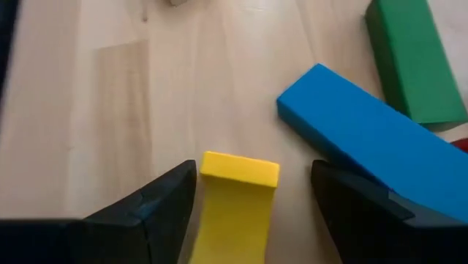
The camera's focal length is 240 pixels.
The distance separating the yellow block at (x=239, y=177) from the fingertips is 0.024 metres.
